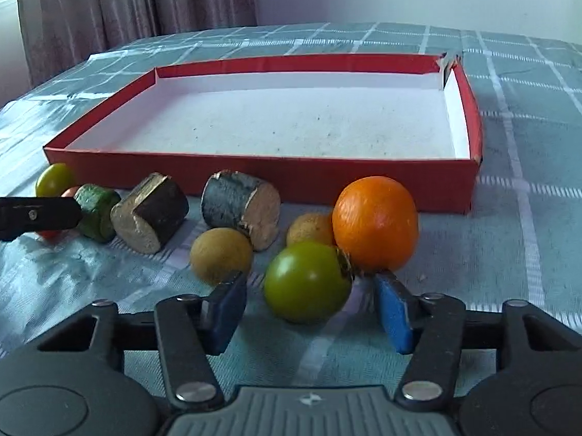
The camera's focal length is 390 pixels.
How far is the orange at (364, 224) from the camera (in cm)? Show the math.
Real size ≈ 3.7 cm
Endpoints: (332, 227), (418, 220)
Size in pixels = √((418 − 332)² + (227 − 220)²) = 86 px
Distance from the camera = focal length × real size ÷ size in pixels = 390 × 3.7 ÷ 86 = 16.8 cm
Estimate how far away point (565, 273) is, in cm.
15.6
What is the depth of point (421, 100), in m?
0.33
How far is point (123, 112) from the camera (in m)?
0.35
